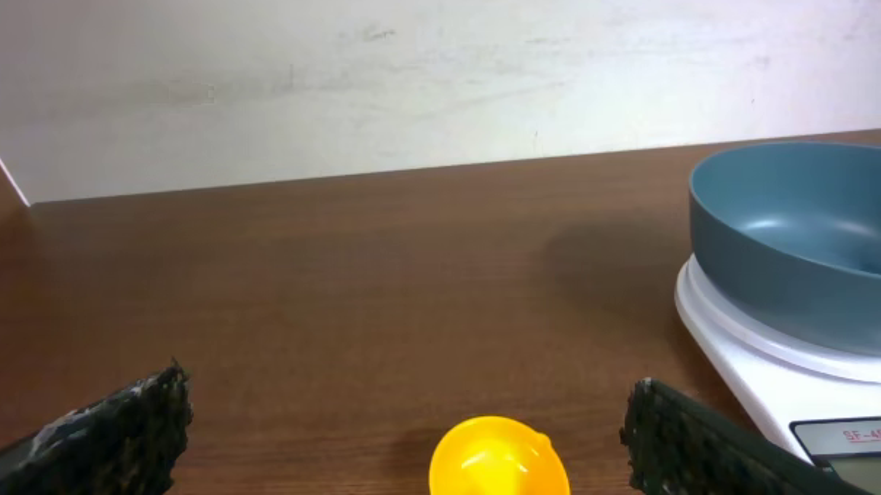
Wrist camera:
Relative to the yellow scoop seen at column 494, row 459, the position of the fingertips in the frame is higher.
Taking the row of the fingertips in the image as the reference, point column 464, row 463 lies below it.
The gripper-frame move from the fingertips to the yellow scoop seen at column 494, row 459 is 40 millimeters to the right, 133 millimeters down and 91 millimeters forward.
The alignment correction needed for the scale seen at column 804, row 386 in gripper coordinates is 214 millimeters to the right and 116 millimeters down.
